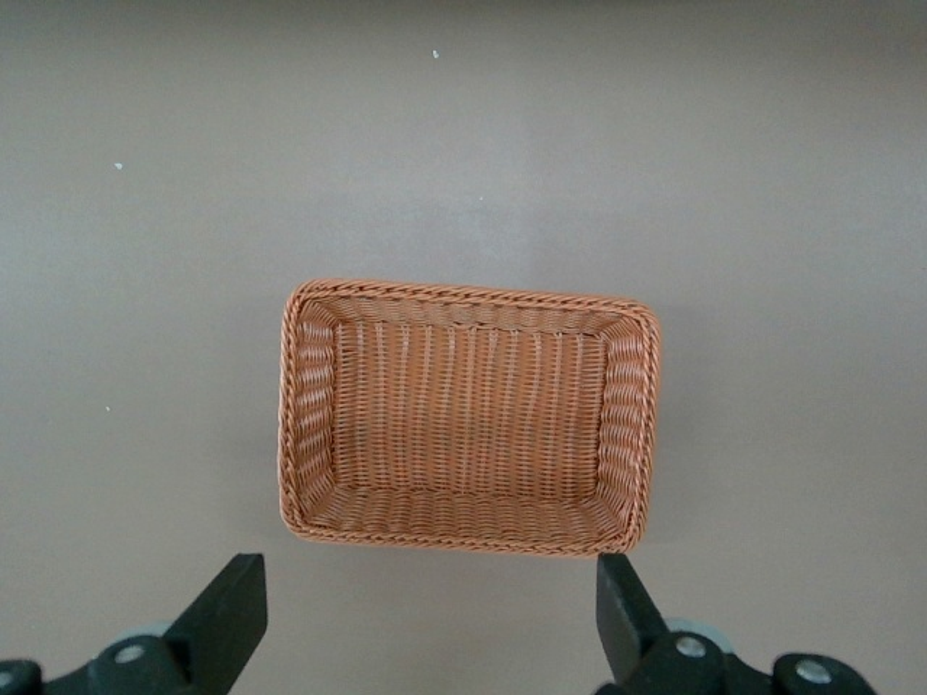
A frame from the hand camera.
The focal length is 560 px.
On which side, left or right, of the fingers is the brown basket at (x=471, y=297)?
Right.
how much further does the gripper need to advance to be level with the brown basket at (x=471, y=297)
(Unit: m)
0.344 m.
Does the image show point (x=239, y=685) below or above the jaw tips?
Below.
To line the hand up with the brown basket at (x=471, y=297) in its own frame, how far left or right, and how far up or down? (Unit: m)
Right 0.013 m, then up 0.082 m.
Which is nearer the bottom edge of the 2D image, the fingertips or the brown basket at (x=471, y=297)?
The fingertips.
